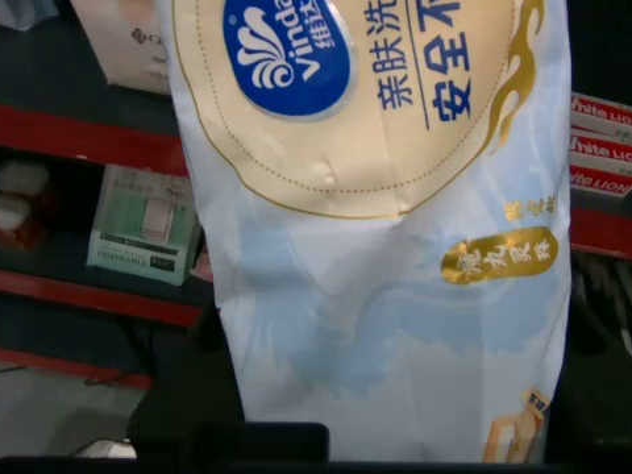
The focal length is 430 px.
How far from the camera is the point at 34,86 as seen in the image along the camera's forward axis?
0.453m

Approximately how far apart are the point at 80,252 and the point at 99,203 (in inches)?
4.12

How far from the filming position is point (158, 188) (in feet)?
2.553

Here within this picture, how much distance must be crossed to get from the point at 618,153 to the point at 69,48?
569 millimetres

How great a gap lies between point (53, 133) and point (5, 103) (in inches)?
2.03

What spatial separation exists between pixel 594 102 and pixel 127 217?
0.720m

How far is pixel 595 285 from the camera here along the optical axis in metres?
0.759

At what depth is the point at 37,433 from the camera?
109.1 centimetres

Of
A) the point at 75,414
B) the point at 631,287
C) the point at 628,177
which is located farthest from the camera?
the point at 75,414

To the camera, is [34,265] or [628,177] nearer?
[628,177]

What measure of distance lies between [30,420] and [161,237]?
27.46 inches

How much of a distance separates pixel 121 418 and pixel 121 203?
60.8 centimetres

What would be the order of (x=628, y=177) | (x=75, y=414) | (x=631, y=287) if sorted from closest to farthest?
(x=628, y=177) → (x=631, y=287) → (x=75, y=414)

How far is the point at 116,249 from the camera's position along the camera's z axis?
78.6 centimetres

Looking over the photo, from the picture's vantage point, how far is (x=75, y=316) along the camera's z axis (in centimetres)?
112.6

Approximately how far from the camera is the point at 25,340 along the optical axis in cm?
111.1

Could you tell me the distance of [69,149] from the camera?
0.443 metres

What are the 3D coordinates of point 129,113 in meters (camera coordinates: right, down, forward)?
(-0.179, -0.119, 0.430)

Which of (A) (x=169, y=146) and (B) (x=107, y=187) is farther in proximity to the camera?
(B) (x=107, y=187)

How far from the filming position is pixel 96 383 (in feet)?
3.719

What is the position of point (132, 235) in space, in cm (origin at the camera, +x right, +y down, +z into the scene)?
(-32.1, -0.3, 78.2)

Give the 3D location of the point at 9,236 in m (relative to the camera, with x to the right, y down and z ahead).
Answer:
(-0.532, -0.001, 0.790)
